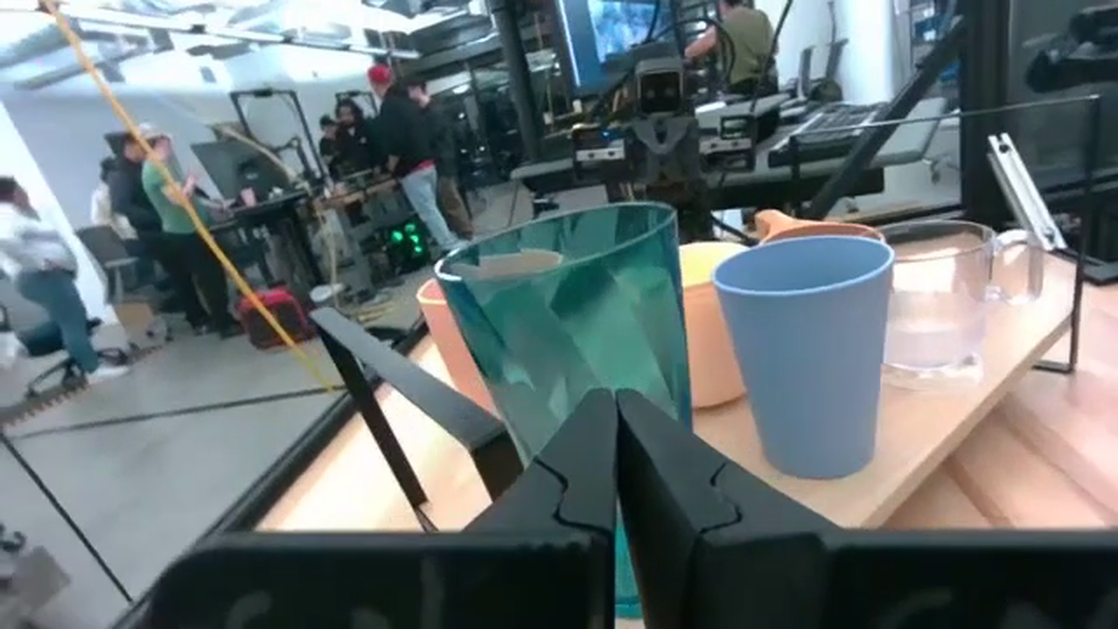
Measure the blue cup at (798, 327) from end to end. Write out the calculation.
Real size ≈ 12.4 cm
Edge pixels: (789, 475), (805, 237)
Apparent size = sqrt((805 - 789)^2 + (475 - 237)^2) = 239 px
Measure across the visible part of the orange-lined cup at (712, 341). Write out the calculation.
Real size ≈ 11.1 cm
Edge pixels: (712, 241), (712, 404)
Apparent size = 404 - 241 = 163 px
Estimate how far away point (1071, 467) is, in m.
0.306
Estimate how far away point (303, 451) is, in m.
0.517
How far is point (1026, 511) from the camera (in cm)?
28.7
